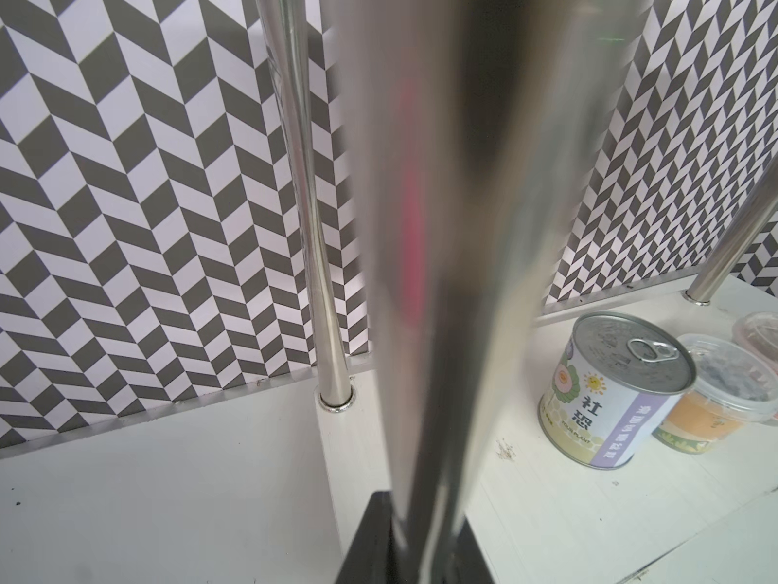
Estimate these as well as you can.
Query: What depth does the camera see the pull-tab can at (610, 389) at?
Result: 20.3 cm.
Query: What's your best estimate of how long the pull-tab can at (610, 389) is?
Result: 10.8 cm.
